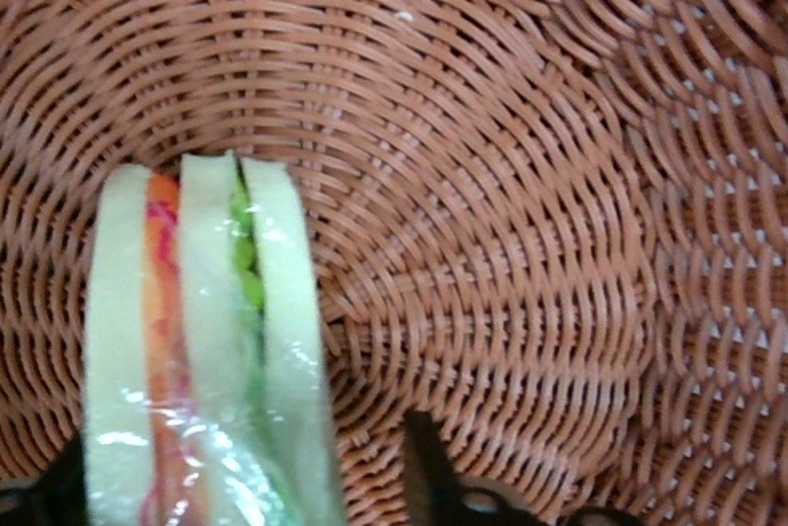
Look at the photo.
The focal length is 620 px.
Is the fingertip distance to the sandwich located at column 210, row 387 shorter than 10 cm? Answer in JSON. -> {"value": true}
